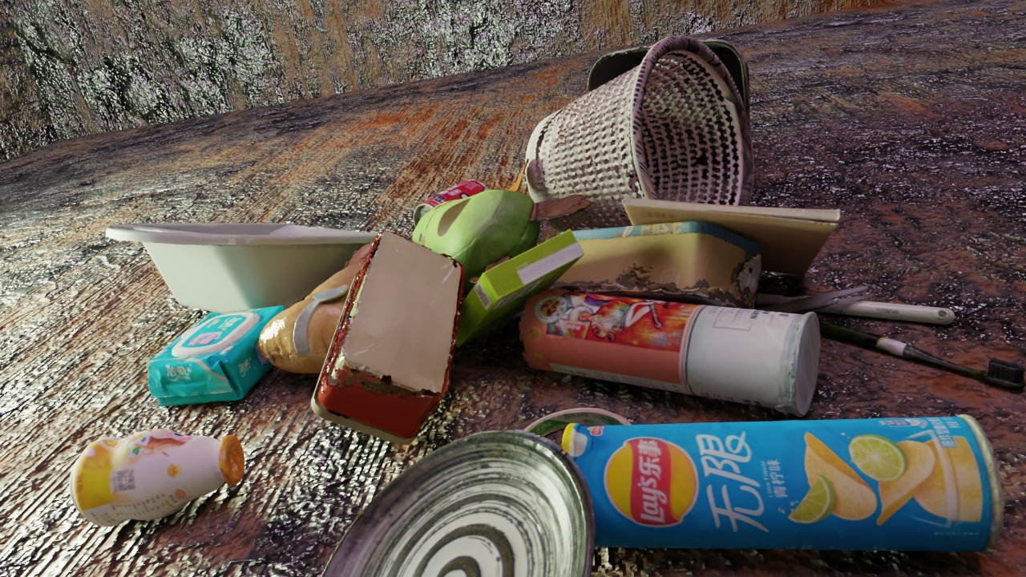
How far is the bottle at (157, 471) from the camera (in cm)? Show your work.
Edges: (70, 489), (244, 457)
True size across the view ~ 12.5 cm
Size in pixels = sqrt((244 - 70)**2 + (489 - 457)**2) = 177 px
Focal length ~ 740 px
Depth = focal length * true size / size in pixels = 740 * 12.5 / 177 = 52.3 cm
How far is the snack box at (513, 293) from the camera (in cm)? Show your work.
Edges: (457, 325), (584, 253)
True size across the view ~ 12.5 cm
Size in pixels = sqrt((584 - 457)**2 + (325 - 253)**2) = 146 px
Depth = focal length * true size / size in pixels = 740 * 12.5 / 146 = 63.4 cm
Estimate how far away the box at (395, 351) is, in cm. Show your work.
Edges: (431, 249), (366, 433)
True size across the view ~ 15.4 cm
Size in pixels = sqrt((431 - 366)**2 + (433 - 249)**2) = 195 px
Depth = focal length * true size / size in pixels = 740 * 15.4 / 195 = 58.4 cm
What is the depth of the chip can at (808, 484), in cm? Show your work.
Edges: (585, 481), (1001, 481)
True size across the view ~ 22.6 cm
Size in pixels = 1001 - 585 = 416 px
Depth = focal length * true size / size in pixels = 740 * 22.6 / 416 = 40.2 cm
